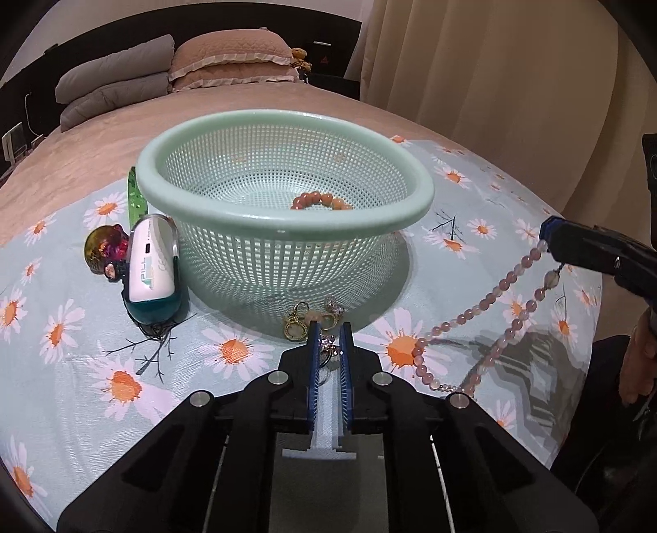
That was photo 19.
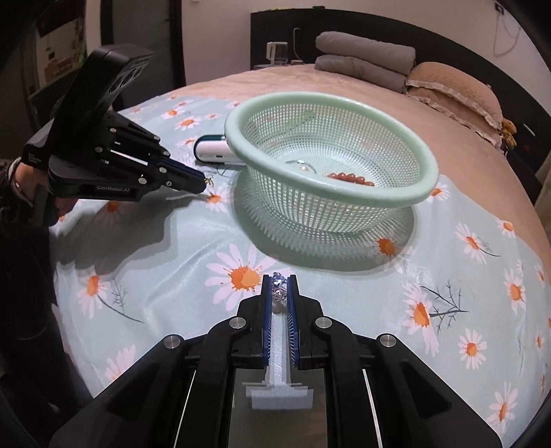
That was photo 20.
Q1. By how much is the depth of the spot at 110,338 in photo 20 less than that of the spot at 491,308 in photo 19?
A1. 0.067 m.

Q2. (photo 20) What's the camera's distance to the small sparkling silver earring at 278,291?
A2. About 0.123 m.

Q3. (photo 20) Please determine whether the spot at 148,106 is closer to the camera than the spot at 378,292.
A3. No.

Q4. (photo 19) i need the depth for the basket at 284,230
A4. About 0.092 m.

